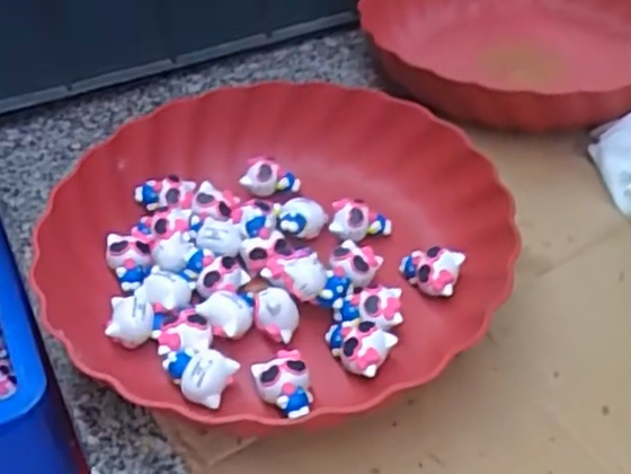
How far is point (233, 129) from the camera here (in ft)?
1.57

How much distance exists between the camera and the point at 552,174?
0.49 meters

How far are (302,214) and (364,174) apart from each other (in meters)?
0.07

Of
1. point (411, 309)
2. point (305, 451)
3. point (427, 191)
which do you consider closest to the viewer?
point (305, 451)

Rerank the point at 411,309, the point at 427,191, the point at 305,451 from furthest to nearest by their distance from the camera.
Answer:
1. the point at 427,191
2. the point at 411,309
3. the point at 305,451

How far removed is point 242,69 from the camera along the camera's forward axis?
60.1 cm

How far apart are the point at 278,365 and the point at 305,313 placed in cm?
4.1

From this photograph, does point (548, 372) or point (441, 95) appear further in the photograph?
point (441, 95)

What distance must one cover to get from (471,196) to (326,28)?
0.25m

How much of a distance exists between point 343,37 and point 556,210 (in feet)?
0.80

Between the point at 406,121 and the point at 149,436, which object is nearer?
the point at 149,436

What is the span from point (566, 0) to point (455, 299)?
1.096 feet

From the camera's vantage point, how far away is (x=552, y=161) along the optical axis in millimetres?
499

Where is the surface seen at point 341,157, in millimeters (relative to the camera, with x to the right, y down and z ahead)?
(17, -51, 492)

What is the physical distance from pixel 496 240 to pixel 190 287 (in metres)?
0.17

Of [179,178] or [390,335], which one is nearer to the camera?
[390,335]

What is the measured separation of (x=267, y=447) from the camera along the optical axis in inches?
14.45

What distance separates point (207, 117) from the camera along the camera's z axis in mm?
473

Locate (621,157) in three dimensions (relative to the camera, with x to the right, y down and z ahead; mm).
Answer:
(189, -49, 472)

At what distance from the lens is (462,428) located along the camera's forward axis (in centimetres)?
36.9

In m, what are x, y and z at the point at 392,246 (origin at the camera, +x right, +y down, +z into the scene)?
(0.044, 0.005, 0.441)

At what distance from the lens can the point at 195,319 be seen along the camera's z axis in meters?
0.39

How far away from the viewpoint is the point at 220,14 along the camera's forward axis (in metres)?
0.57
